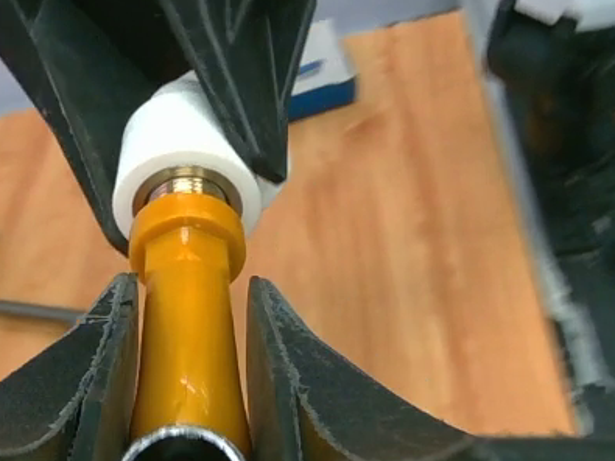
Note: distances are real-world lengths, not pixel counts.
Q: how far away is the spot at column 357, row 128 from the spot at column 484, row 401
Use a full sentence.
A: distance from the spot at column 484, row 401 to the spot at column 357, row 128 is roughly 29.9 cm
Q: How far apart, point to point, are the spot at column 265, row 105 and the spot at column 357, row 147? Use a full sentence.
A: The real-world distance between the spot at column 265, row 105 and the spot at column 357, row 147 is approximately 48.4 cm.
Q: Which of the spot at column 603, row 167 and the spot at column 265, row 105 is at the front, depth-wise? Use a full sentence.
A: Of the spot at column 265, row 105 and the spot at column 603, row 167, the one nearer the lens is the spot at column 265, row 105.
